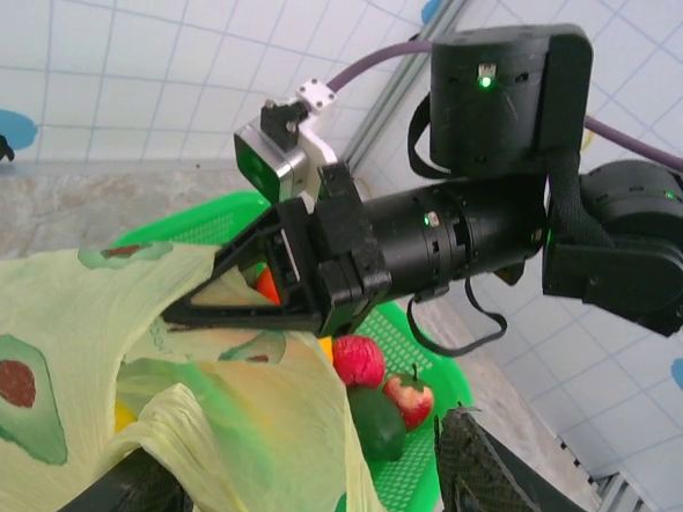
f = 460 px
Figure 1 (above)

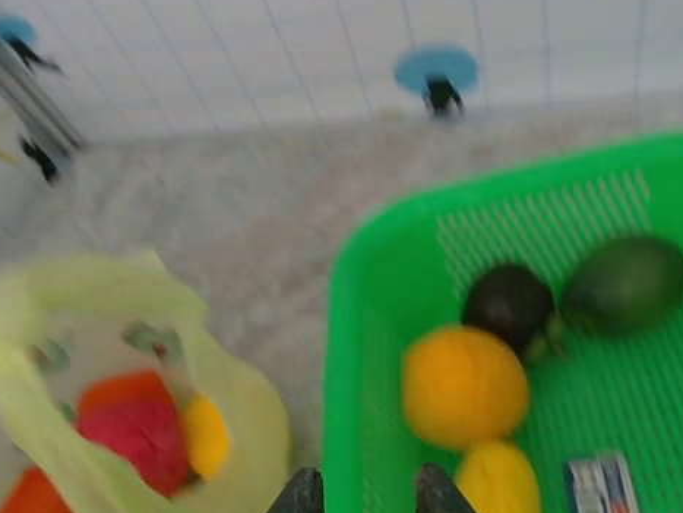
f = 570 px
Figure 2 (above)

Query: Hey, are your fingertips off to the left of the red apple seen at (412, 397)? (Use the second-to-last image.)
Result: yes
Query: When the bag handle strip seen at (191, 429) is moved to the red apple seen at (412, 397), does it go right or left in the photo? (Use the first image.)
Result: right
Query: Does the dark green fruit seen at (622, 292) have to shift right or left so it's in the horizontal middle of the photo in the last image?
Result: left
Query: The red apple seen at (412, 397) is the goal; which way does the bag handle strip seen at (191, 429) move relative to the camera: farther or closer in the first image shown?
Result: farther
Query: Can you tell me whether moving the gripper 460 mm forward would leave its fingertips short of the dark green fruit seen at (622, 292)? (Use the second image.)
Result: no
